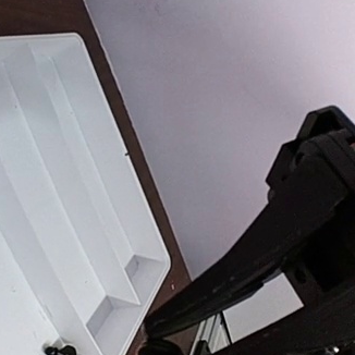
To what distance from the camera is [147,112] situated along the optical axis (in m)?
0.554

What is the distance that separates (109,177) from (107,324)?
152 mm

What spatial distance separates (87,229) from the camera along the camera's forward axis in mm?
322

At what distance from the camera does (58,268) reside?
286 mm

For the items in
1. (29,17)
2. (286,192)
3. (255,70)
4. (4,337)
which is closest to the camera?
(286,192)

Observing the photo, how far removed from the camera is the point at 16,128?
28.1cm

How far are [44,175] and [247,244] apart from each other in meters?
0.235

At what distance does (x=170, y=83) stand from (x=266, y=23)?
0.166 meters

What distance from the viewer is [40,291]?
0.250 meters

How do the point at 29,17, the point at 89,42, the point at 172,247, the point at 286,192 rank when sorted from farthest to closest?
the point at 172,247 → the point at 89,42 → the point at 29,17 → the point at 286,192

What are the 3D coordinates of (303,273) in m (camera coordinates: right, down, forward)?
(0.055, 0.041, 0.150)

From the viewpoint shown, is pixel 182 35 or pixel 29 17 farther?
pixel 182 35

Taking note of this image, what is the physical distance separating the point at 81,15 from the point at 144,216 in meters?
0.282

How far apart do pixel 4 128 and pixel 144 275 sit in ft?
0.700

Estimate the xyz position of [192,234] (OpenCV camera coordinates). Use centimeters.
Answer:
(2.5, 9.3, 59.8)

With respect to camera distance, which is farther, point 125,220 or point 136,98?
point 136,98

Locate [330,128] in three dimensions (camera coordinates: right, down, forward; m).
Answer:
(0.062, -0.019, 0.138)

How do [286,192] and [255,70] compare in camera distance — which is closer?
[286,192]

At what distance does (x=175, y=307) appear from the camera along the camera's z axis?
108 mm

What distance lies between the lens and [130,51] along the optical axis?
53.3cm

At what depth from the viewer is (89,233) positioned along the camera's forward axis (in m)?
0.323

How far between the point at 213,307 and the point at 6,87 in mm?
256

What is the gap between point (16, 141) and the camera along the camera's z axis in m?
0.277
